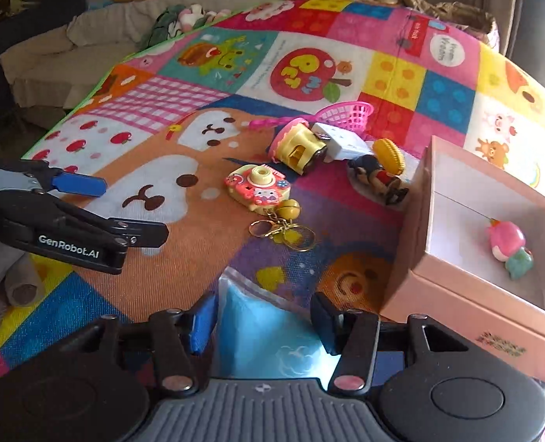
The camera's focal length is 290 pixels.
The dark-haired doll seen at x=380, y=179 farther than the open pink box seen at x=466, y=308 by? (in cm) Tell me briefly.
by 13.4 cm
